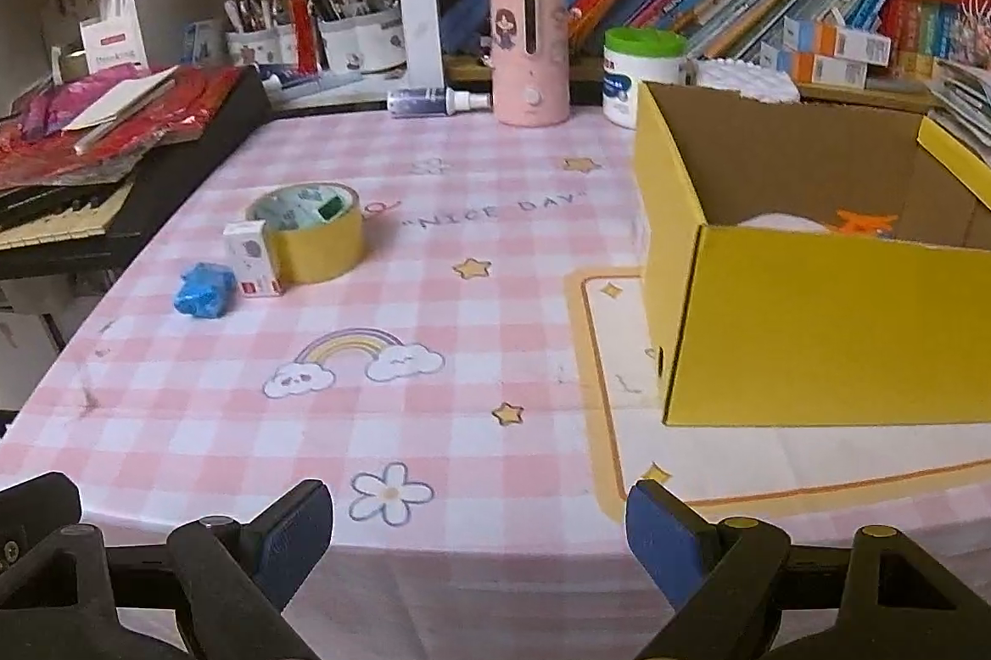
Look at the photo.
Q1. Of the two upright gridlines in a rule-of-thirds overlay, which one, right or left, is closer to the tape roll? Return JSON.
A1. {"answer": "left"}

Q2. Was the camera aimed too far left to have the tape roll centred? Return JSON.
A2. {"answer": "no"}

